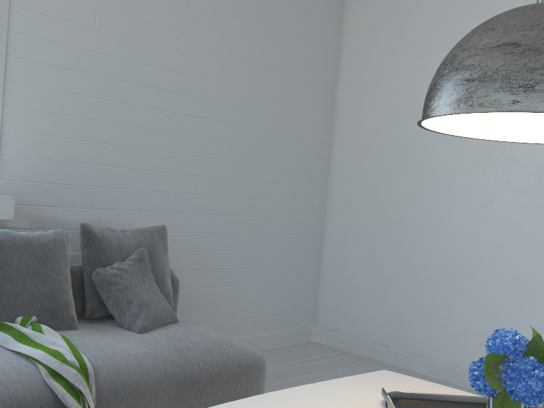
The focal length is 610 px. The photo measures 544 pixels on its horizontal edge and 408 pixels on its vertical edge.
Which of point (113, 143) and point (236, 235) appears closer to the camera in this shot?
point (113, 143)

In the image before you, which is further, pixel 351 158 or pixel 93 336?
pixel 351 158

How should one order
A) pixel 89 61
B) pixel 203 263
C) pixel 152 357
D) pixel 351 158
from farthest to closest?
pixel 351 158
pixel 203 263
pixel 89 61
pixel 152 357

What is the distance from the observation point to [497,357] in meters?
1.57

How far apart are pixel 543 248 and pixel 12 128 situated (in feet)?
12.0

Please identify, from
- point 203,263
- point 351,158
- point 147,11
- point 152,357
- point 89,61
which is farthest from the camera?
point 351,158

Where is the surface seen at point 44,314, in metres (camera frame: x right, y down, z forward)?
(-1.20, 0.58, 3.23)

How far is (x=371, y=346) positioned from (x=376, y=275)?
625 mm

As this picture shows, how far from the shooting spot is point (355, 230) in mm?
5595

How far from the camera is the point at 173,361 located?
314 centimetres

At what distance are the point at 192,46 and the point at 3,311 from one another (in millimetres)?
2450

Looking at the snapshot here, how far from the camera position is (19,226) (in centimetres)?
383

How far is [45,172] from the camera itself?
3925 mm

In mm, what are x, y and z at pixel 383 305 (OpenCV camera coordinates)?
(975, 890, 5331)

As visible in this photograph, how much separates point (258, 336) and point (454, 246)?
6.03 feet

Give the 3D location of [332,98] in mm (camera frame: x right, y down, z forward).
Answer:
(579, -1004, 5847)

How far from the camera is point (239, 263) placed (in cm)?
515

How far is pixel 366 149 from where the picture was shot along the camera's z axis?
5.55 metres

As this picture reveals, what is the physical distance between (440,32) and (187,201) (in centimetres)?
249

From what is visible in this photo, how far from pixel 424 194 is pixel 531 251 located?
3.28 ft

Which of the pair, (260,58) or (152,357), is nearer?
(152,357)

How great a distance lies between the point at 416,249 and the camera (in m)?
5.13

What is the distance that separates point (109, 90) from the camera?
4.20 meters
